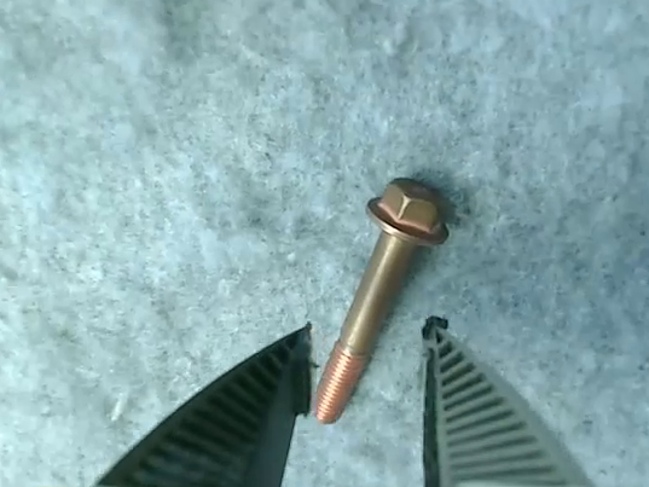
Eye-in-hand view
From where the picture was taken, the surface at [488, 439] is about 8.4 centimetres away.
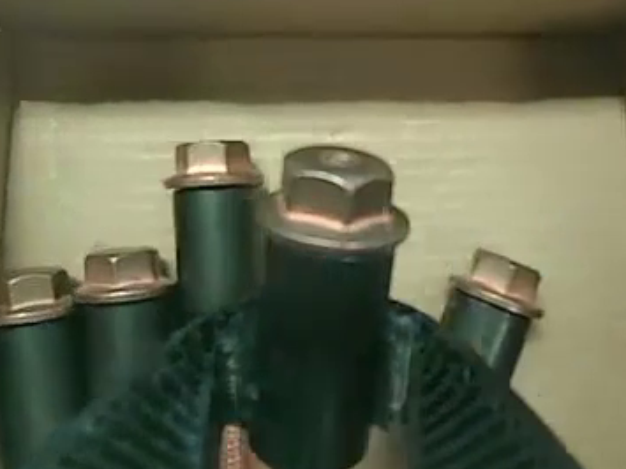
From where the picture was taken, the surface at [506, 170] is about 17.9 centimetres away.
